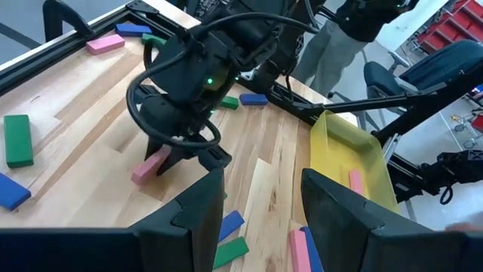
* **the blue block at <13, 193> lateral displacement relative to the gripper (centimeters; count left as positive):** 28
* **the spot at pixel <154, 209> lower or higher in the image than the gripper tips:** lower
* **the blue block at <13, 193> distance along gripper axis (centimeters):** 14
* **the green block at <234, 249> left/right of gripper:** left
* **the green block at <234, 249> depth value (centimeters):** 36
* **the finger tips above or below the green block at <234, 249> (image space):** above
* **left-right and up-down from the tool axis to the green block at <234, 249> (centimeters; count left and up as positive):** [2, -22]
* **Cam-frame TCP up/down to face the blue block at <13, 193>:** down
